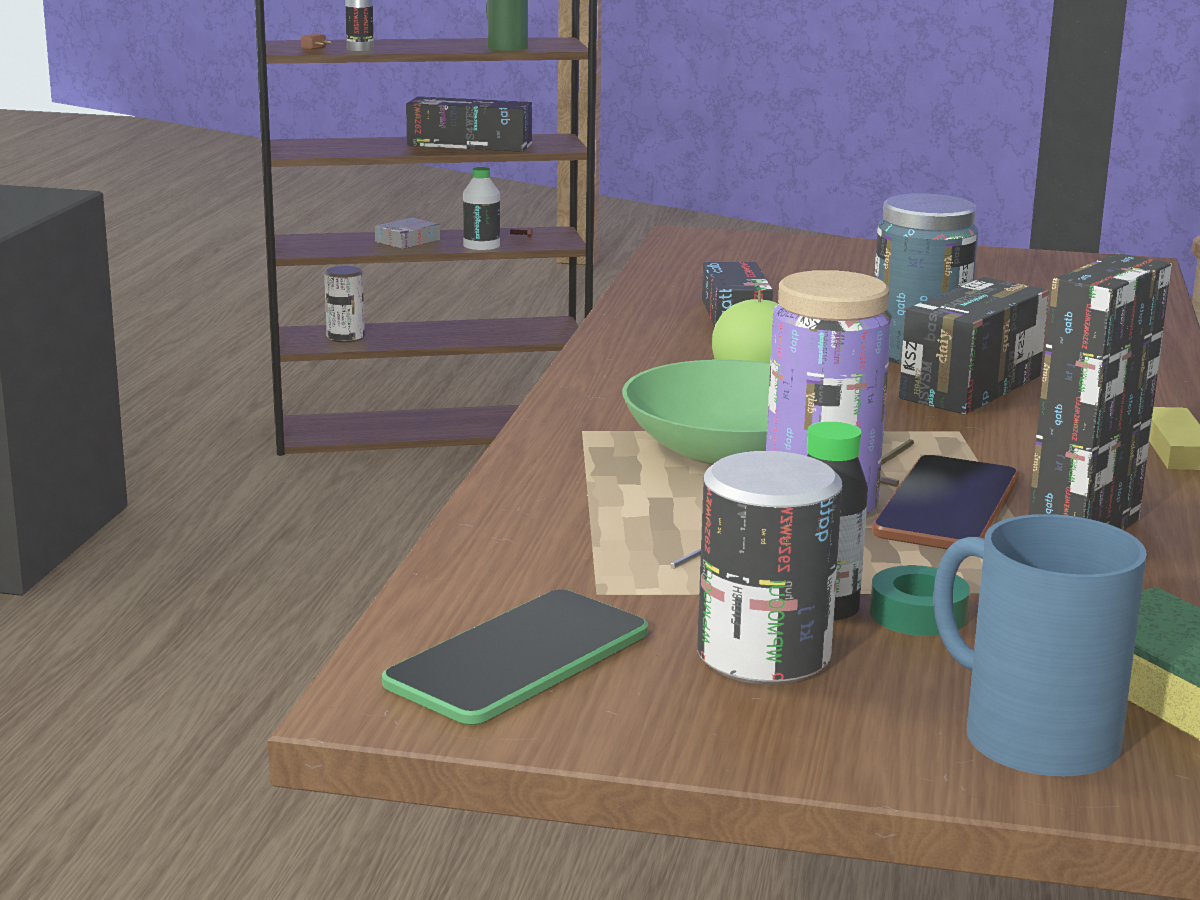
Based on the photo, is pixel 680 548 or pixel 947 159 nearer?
pixel 680 548

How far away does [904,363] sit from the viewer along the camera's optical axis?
1.448 m

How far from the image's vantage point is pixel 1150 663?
97.9 centimetres

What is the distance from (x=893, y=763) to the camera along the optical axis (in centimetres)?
93.3

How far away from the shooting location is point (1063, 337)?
114.0cm

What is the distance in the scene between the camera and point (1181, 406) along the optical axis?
145.4 cm

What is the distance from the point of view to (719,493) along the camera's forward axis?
983mm

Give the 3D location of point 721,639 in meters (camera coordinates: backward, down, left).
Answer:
(-1.007, 0.102, -0.065)

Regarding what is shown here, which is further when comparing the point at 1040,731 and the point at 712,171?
the point at 712,171

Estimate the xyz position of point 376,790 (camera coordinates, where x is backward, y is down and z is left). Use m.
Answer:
(-0.946, 0.172, 0.113)

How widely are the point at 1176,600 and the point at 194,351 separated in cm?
297.8

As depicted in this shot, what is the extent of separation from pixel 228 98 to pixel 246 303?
1.963 m

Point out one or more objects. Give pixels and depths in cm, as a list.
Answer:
- mug (1048,640): 90.0 cm
- jar (830,363): 117.5 cm

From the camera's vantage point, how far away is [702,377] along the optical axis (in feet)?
4.607

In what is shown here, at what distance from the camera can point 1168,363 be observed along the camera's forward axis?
155.7 cm

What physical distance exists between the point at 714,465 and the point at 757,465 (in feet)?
0.077

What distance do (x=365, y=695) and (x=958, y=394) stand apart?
61.3 cm
